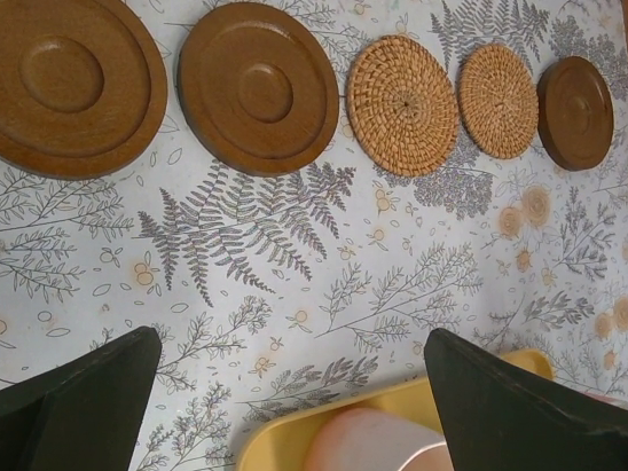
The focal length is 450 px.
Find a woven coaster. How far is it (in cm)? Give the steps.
Position in the image: (402, 106)
Endpoints: (385, 36), (418, 175)
Apparent size = √((418 - 385)² + (175 - 36)²) = 143 px
Physical size ≈ 10.6 cm
Depth = focal length × physical size / apparent size = 450 × 10.6 / 143 = 33.4 cm
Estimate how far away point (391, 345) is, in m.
0.342
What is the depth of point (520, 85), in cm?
39.8
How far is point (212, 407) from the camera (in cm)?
28.0
